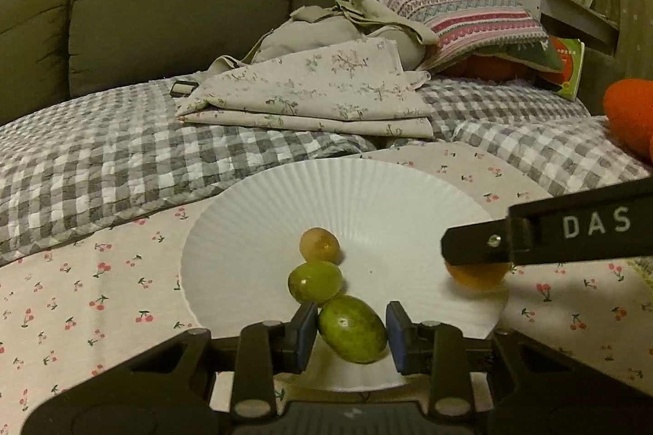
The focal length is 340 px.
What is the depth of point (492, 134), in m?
0.365
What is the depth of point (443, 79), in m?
0.548
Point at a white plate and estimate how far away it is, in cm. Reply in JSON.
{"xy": [388, 215], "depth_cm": 27.3}
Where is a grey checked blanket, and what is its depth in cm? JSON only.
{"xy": [78, 167], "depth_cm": 26.3}
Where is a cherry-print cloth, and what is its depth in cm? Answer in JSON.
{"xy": [76, 309], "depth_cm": 19.0}
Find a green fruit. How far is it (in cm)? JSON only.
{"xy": [355, 332], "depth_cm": 14.0}
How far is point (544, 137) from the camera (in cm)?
33.4
